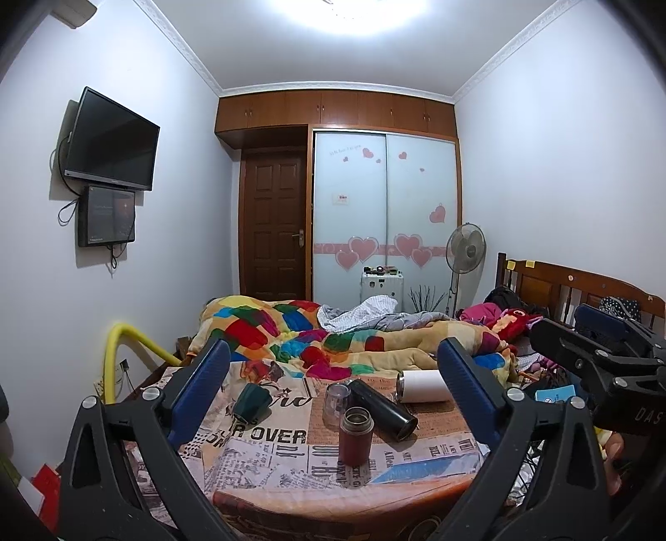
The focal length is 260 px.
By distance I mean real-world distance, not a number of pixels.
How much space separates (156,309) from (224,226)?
1561 millimetres

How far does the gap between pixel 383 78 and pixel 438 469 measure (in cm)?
286.8

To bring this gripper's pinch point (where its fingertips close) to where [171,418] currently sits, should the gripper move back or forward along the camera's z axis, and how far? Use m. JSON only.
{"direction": "back", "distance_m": 0.069}

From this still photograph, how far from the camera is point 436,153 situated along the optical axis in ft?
7.68

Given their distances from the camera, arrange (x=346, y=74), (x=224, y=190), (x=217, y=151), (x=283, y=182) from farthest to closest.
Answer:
1. (x=283, y=182)
2. (x=224, y=190)
3. (x=217, y=151)
4. (x=346, y=74)

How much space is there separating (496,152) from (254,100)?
2406mm

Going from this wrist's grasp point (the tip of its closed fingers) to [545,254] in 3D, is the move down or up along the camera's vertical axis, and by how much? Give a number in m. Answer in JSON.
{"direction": "up", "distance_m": 0.125}

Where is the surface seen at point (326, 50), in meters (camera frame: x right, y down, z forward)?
(-0.064, -1.849, 1.588)

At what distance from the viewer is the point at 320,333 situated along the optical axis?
45.70 inches

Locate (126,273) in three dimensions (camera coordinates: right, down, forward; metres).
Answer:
(-1.234, 0.032, 1.155)

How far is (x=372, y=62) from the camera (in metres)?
1.75

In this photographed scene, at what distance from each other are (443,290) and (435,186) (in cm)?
107.6

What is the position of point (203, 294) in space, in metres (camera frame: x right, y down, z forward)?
(-1.274, 0.260, 2.277)

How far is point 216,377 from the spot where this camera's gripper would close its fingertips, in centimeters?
6.3

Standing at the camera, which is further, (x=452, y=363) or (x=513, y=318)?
(x=513, y=318)

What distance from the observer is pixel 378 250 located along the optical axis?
2.48m

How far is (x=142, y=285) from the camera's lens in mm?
1317

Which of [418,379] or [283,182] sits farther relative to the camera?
[283,182]

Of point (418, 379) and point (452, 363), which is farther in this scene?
point (418, 379)

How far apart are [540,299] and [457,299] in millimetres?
1216

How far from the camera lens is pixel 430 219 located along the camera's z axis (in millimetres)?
2432

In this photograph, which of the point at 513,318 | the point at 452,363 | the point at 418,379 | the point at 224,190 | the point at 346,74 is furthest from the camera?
the point at 224,190

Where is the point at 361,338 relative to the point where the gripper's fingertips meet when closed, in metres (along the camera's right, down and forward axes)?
(0.122, 0.274, 0.959)

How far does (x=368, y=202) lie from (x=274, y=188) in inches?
48.78

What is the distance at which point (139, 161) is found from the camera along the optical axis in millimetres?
1103

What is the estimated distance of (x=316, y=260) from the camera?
249.6 cm

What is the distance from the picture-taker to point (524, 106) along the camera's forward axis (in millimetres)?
1145
